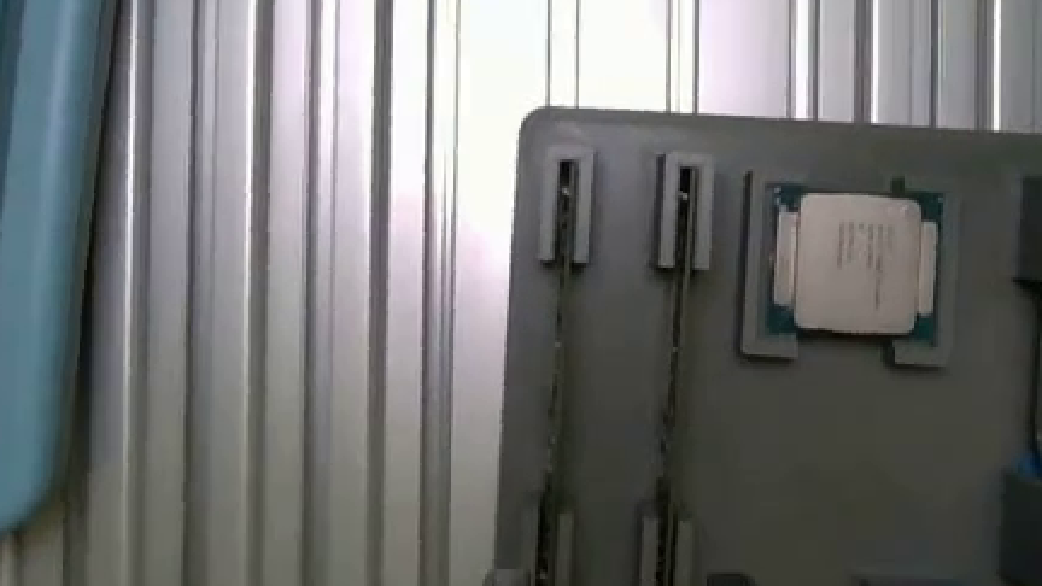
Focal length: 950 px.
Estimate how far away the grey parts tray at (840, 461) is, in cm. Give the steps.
Actual size ≈ 16.7 cm
Edges: (506, 393), (1028, 424)
Size in the image = √((1028 - 506)² + (424 - 393)²) = 523 px
Depth = focal length · actual size / size in the image = 950 · 16.7 / 523 = 30.3 cm
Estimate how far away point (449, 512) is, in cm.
31.4
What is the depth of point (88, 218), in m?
0.294
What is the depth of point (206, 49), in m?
0.322
